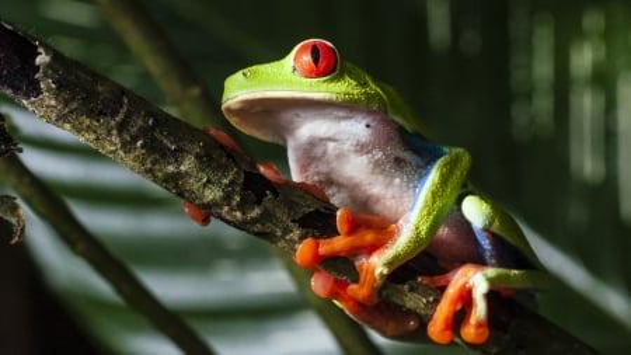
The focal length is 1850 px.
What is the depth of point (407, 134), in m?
0.307
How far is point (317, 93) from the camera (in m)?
0.291
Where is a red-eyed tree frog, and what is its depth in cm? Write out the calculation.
Position in the image: (380, 191)
Opposite edges: (262, 65), (487, 337)
Size in the image = √((487 − 262)² + (337 − 65)²) = 353 px
True size ≈ 5.7 cm
Distance from the camera = focal length × true size ÷ size in the image = 1850 × 5.7 ÷ 353 = 29.9 cm
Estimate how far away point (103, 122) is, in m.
0.248
